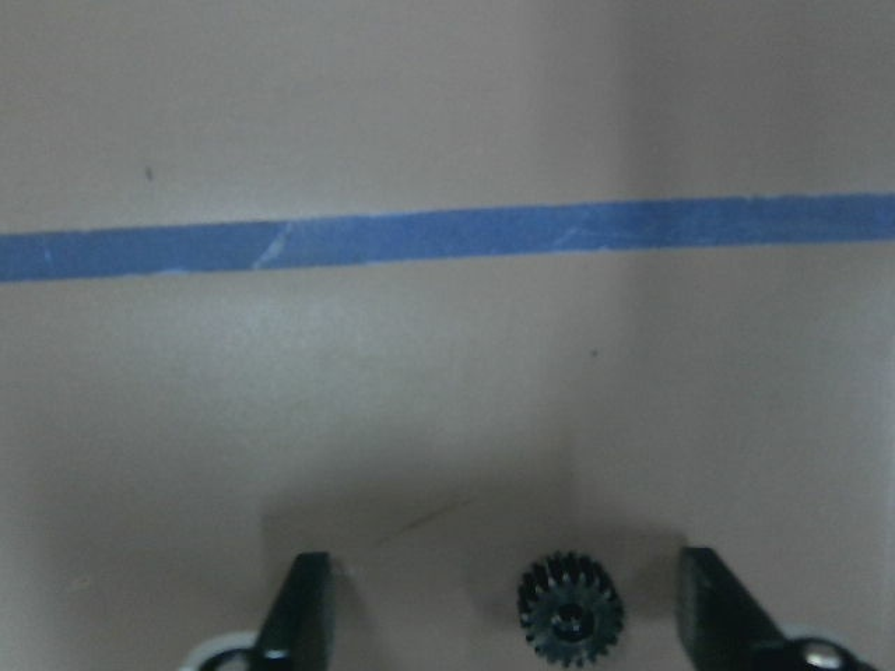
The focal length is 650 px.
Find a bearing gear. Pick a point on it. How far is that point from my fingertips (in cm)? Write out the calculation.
Where the fingertips would meet: pixel (501, 570), depth ≈ 16.0 cm
Bearing gear: pixel (571, 611), depth ≈ 14.8 cm
Ahead = object depth − fingertip depth = 14.8 − 16.0 = -1.2 cm
Right of the fingertips ≈ 1.5 cm
Down from the fingertips ≈ 0.5 cm
Straight-line distance = √(ahead² + right² + down²) = √((-1.2)² + 1.5² + 0.5²) = 2.0 cm
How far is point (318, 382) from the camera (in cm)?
14.6
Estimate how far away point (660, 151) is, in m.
0.14
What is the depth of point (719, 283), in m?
0.14
